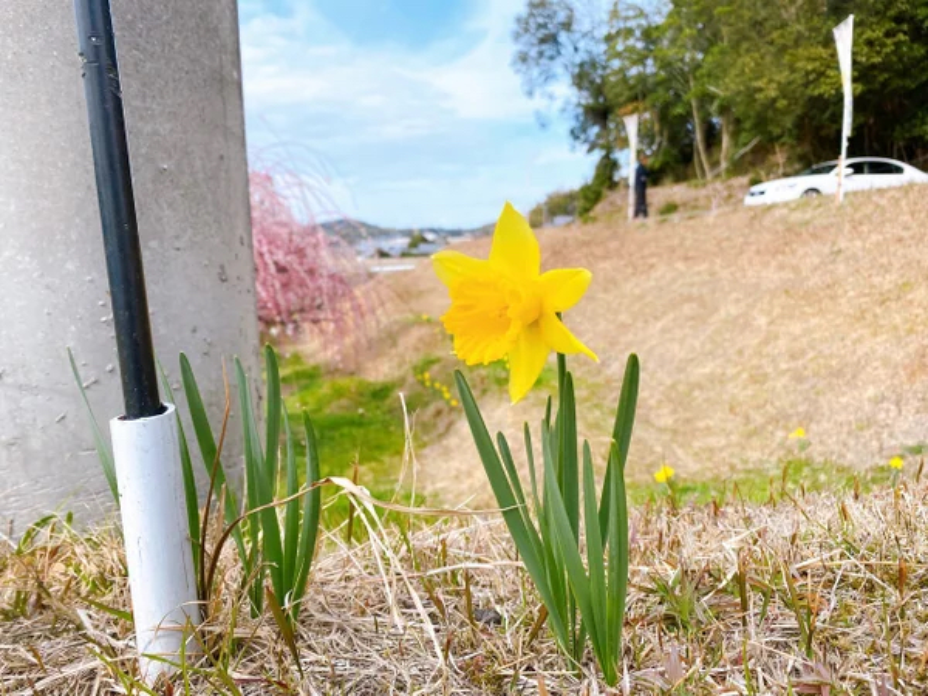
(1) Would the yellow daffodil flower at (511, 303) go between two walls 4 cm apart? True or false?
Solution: false
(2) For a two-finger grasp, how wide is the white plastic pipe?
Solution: about 3.2 cm
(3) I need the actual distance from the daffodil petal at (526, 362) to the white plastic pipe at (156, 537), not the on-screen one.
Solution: about 20.9 cm
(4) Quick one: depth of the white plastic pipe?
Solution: about 38.4 cm
